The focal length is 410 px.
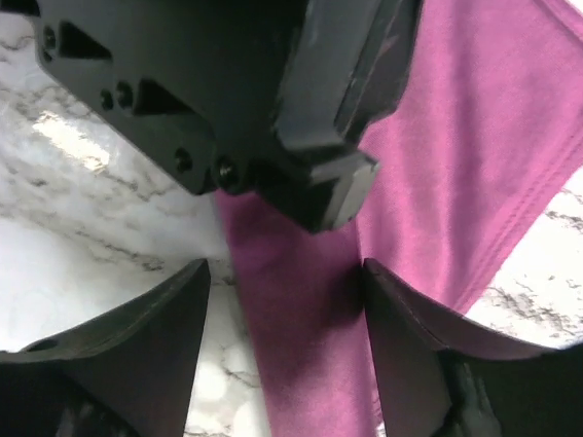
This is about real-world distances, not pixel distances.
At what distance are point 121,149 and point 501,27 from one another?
0.143 metres

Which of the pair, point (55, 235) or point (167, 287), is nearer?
point (167, 287)

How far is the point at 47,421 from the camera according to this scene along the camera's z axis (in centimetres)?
5.8

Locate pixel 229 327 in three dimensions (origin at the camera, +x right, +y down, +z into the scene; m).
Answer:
(-0.025, 0.045, 0.166)

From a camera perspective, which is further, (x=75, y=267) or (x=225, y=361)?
(x=225, y=361)

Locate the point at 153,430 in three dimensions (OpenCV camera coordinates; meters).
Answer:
(-0.031, 0.047, 0.091)

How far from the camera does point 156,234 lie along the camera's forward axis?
0.480 ft

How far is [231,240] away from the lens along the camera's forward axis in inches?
5.88

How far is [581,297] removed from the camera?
0.668ft

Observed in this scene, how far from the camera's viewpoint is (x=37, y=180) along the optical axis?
0.432 feet

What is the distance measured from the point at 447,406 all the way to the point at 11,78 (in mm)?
141

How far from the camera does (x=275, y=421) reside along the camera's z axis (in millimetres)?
179

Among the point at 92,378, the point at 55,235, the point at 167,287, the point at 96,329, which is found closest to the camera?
the point at 92,378

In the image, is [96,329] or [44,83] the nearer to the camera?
[96,329]

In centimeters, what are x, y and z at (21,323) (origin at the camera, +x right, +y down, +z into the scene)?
(-9.8, 3.8, 14.7)

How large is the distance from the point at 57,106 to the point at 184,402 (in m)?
0.097

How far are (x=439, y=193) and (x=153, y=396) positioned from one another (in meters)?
0.128

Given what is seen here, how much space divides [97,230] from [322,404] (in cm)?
11.4

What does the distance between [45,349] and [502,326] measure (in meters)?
0.198

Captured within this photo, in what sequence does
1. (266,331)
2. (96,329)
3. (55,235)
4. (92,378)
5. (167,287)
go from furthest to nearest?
1. (266,331)
2. (55,235)
3. (167,287)
4. (96,329)
5. (92,378)

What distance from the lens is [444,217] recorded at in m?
0.169

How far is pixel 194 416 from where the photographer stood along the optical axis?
0.178m

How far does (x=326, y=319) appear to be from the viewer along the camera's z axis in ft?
0.526
